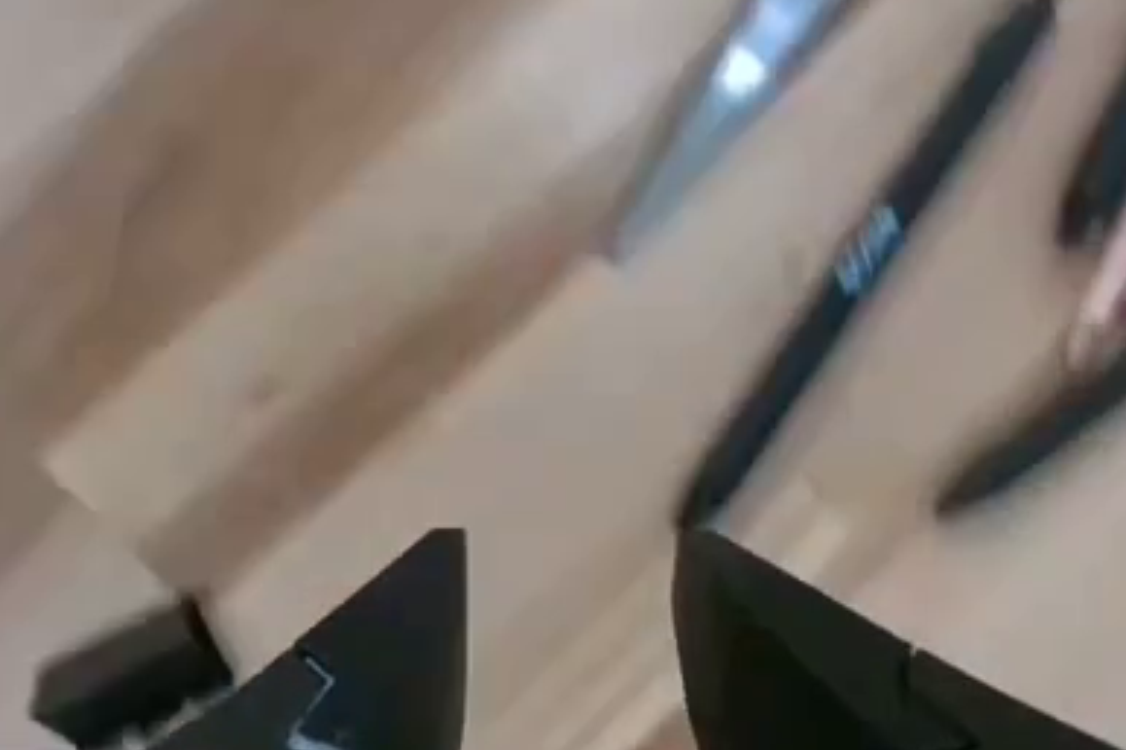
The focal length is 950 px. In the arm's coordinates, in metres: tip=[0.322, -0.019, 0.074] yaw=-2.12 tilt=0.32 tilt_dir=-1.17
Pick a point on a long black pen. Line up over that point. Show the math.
Long black pen: pixel (1016, 36)
Going straight down, the gripper lands at: (472, 466)
Gap right in the picture ≈ 0.119 m
Gap up in the picture ≈ 0.091 m
Picture right, in the arm's axes = (cos(yaw), sin(yaw)) = (cos(-2.12), sin(-2.12)) = (-0.522, -0.853)
Picture up, in the arm's axes = (-sin(yaw), cos(yaw)) = (0.853, -0.522)
Move = gap right * picture right + gap up * picture up = 0.119 * (-0.522, -0.853) + 0.091 * (0.853, -0.522) = (0.016, -0.149) m
Goal = tip + move = (0.322, -0.019) + (0.016, -0.149) = (0.338, -0.168) m
Distance to move = sqrt(0.016^2 + (-0.149)^2) = 0.150 m
Lined up before the move (within 0.02 m)? 0.150 >= 0.02, so no
